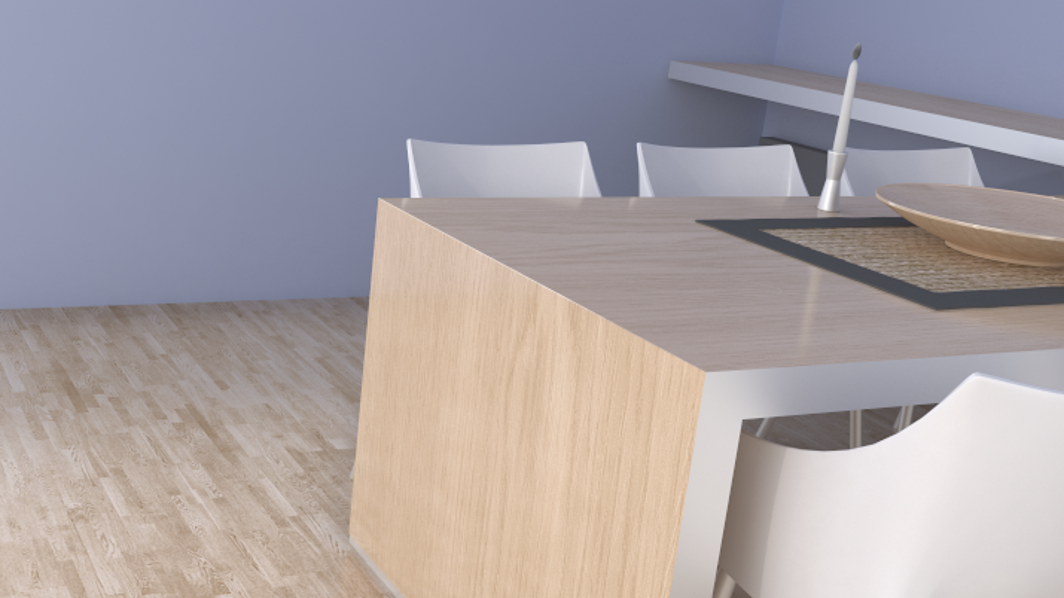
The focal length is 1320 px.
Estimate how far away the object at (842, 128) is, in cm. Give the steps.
Opposite edges: (855, 44), (830, 213)
Physical size ≈ 35.1 cm
Size in pixels = √((855 − 830)² + (213 − 44)²) = 171 px
Distance = focal length × physical size ÷ size in pixels = 1320 × 35.1 ÷ 171 = 270.9 cm
